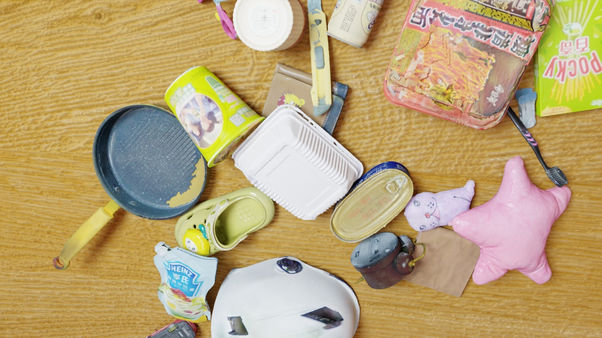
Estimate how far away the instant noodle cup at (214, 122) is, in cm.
64.4
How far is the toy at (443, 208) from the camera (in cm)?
66.0
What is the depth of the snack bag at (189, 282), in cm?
74.8
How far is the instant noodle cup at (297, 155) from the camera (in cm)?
64.4
